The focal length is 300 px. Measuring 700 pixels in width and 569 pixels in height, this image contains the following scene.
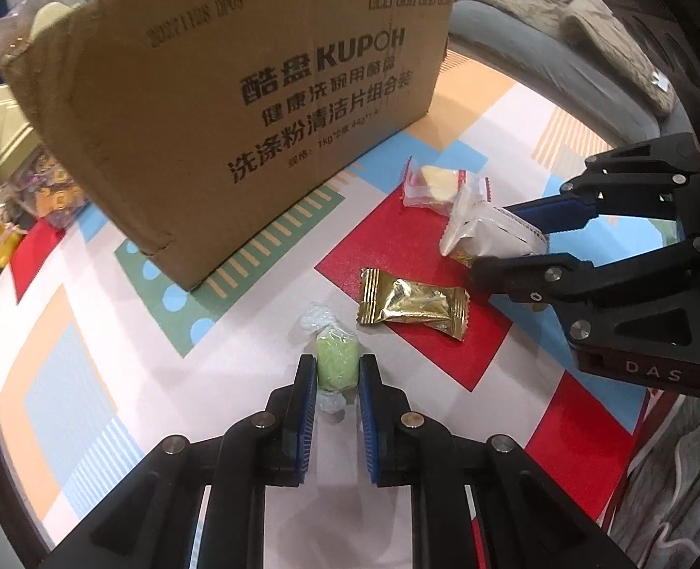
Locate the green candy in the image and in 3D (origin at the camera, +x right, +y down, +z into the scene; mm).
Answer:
(337, 364), at (-5, 32, 116)

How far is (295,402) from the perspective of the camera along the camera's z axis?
8.7 centimetres

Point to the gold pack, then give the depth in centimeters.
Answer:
(411,303), 14.1 centimeters

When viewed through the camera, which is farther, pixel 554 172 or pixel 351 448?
pixel 554 172

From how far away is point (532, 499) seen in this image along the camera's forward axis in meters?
0.048

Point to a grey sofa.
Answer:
[534, 42]

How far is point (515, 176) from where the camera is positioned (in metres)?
0.195

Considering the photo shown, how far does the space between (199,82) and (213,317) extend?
0.117 meters

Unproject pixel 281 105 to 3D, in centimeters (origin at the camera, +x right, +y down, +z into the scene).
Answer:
(-2.8, -7.7, 10.9)

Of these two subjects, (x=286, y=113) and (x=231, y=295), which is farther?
(x=231, y=295)

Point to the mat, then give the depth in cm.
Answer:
[98,395], 12.6 cm

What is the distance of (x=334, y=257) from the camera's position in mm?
164

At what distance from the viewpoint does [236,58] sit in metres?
0.075

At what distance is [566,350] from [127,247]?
0.297 meters

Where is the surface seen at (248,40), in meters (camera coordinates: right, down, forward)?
(-0.034, -0.084, 0.072)

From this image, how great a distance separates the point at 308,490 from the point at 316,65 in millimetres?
192

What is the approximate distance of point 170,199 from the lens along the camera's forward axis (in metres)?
0.099

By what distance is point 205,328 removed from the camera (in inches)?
5.75

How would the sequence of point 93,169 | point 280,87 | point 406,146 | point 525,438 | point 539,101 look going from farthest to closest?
point 539,101 > point 406,146 > point 525,438 > point 280,87 > point 93,169

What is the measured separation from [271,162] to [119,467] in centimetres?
19.3

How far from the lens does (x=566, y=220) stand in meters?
0.112
